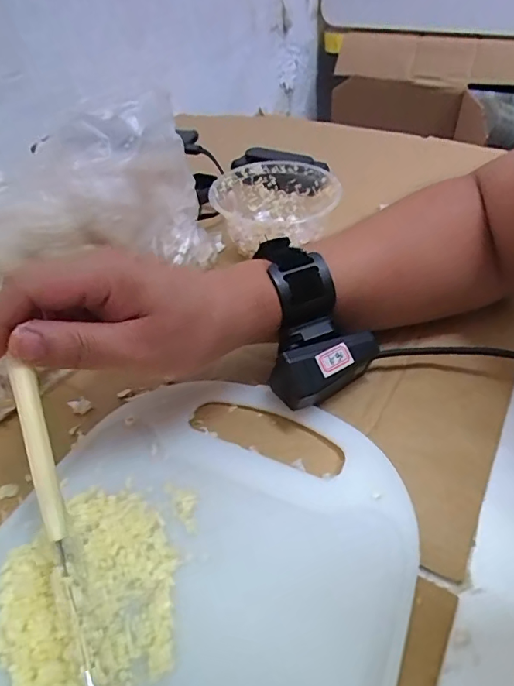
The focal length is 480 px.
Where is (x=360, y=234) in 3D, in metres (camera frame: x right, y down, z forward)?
(0.071, -0.074, 0.325)

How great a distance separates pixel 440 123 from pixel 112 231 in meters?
0.786

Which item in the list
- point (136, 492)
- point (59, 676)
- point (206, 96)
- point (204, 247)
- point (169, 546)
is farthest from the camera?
point (206, 96)

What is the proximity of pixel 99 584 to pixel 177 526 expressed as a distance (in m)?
0.045

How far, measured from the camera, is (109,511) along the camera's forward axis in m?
0.262

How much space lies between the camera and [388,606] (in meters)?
0.221

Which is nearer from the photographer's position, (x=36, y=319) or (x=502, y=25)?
(x=36, y=319)

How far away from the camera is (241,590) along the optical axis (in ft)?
0.761

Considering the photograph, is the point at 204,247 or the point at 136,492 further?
the point at 204,247

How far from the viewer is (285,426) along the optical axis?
0.301 metres

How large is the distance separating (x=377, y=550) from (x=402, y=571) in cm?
1.5

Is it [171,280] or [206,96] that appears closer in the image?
[171,280]

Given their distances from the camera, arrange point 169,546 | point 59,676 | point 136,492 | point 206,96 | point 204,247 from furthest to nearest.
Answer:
point 206,96 → point 204,247 → point 136,492 → point 169,546 → point 59,676

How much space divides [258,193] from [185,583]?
0.341 meters

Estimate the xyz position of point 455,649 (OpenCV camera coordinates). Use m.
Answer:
(0.089, 0.138, 0.210)

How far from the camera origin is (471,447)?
0.280 meters

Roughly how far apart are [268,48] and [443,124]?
36.4 cm

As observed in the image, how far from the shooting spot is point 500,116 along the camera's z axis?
4.811 feet

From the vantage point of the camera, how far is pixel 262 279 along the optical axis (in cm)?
28.2

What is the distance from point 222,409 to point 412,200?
0.197 meters

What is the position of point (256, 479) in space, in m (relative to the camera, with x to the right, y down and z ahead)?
(0.000, 0.078, 0.272)

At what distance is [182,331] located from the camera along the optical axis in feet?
0.828

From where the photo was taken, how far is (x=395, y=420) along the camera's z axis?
0.984 feet
